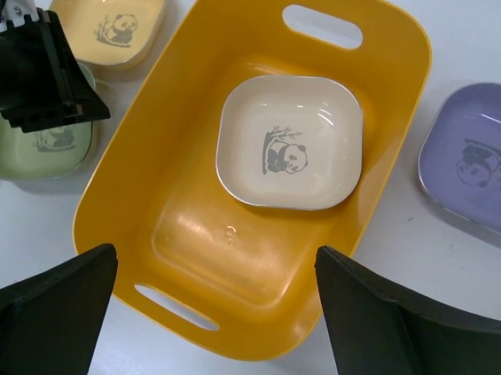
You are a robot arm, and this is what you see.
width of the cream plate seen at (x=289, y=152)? 14.4 cm.
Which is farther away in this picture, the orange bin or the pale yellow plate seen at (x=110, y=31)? The pale yellow plate.
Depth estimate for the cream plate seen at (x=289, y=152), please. 37.8 cm.
